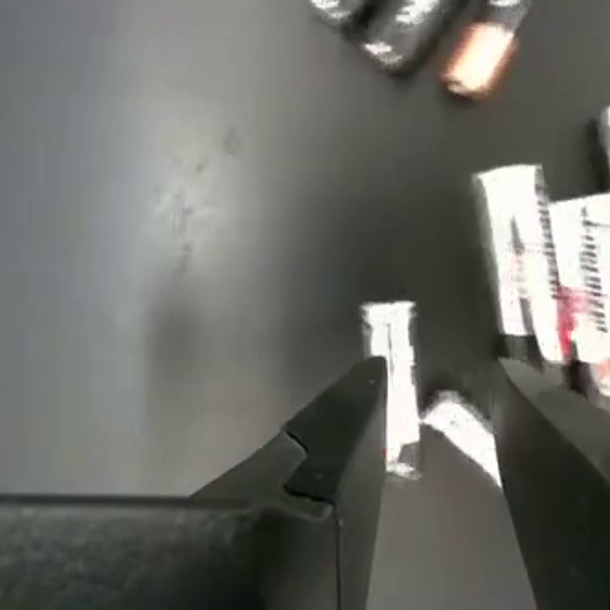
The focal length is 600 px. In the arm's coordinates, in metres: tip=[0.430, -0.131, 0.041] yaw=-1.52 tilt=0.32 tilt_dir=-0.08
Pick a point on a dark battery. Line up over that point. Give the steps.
Dark battery: pixel (484, 52)
Where the gripper would land: (424, 362)
Offset right in the image ≈ 0.011 m
Offset up in the image ≈ 0.067 m
Image right, in the arm's axes = (cos(yaw), sin(yaw)) = (cos(-1.52), sin(-1.52)) = (0.051, -0.999)
Image up, in the arm's axes = (-sin(yaw), cos(yaw)) = (0.999, 0.051)
Move = offset right · image right + offset up · image up = 0.011 · (0.051, -0.999) + 0.067 · (0.999, 0.051) = (0.067, -0.008) m
Target = tip + move = (0.430, -0.131) + (0.067, -0.008) = (0.497, -0.139) m
Length of the move = √(0.067² + (-0.008)²) = 0.067 m
Already lined up (within 0.02 m)? 0.067 ≥ 0.02, so no
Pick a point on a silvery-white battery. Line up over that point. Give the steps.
Silvery-white battery: pixel (386, 316)
Where the gripper would land: (424, 362)
Offset right in the image ≈ -0.008 m
Offset up in the image ≈ 0.011 m
Image right, in the arm's axes = (cos(yaw), sin(yaw)) = (cos(-1.52), sin(-1.52)) = (0.051, -0.999)
Image up, in the arm's axes = (-sin(yaw), cos(yaw)) = (0.999, 0.051)
Move = offset right · image right + offset up · image up = -0.008 · (0.051, -0.999) + 0.011 · (0.999, 0.051) = (0.011, 0.009) m
Target = tip + move = (0.430, -0.131) + (0.011, 0.009) = (0.441, -0.122) m
Length of the move = √(0.011² + 0.009²) = 0.014 m
Already lined up (within 0.02 m)? 0.014 < 0.02, so yes
